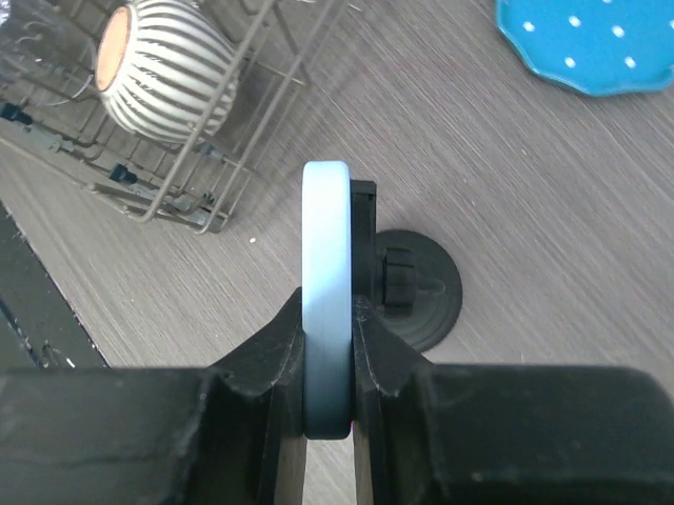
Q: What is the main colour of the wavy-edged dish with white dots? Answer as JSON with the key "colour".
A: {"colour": "blue"}
Q: closest to cam between the point at (120, 175) and the spot @ (326, 242)? Answer in JSON.
A: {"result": "spot @ (326, 242)"}
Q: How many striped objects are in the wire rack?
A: One
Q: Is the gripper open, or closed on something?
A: Closed on something
